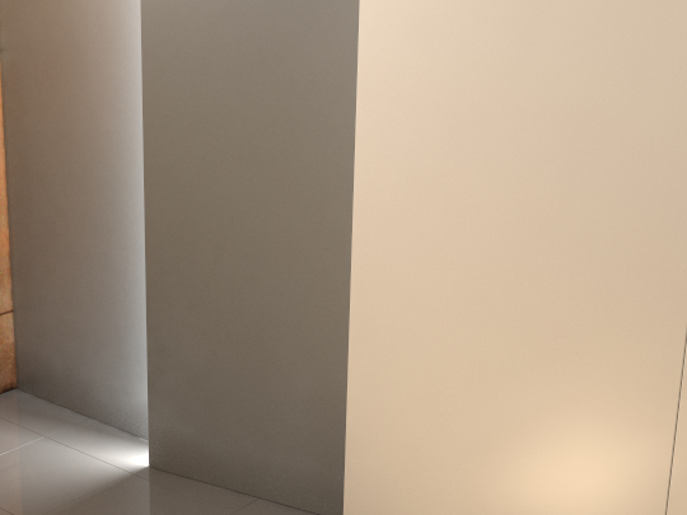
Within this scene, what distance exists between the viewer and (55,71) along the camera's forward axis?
3.53m

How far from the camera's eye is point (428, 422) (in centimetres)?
269

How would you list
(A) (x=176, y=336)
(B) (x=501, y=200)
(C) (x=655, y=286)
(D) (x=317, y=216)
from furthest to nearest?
(A) (x=176, y=336) > (D) (x=317, y=216) > (B) (x=501, y=200) > (C) (x=655, y=286)

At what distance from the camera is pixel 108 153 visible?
3.46 meters

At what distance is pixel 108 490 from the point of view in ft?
10.8

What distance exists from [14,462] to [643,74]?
2230 millimetres

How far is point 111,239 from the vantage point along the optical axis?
3.54m

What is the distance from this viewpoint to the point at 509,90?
7.85 feet

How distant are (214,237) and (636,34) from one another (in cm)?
136

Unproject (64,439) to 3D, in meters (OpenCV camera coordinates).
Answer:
(-0.91, 0.59, 3.61)

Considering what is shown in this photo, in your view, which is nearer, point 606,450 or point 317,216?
point 606,450

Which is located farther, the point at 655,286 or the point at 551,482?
the point at 551,482

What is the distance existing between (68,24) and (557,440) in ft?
6.49

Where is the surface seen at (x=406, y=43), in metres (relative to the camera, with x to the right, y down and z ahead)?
(0.14, -0.47, 2.51)

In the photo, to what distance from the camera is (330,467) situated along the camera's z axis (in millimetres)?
3151

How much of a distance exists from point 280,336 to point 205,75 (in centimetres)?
74

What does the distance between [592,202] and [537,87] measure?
0.26 m

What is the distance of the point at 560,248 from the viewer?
7.87 ft

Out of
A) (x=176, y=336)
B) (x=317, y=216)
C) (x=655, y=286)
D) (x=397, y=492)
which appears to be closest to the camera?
(x=655, y=286)

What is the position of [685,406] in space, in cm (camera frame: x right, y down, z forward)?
(67, 30, 232)

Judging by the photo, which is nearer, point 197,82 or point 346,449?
point 346,449

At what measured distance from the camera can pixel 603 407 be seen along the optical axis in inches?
95.2

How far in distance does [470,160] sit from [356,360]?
0.60m
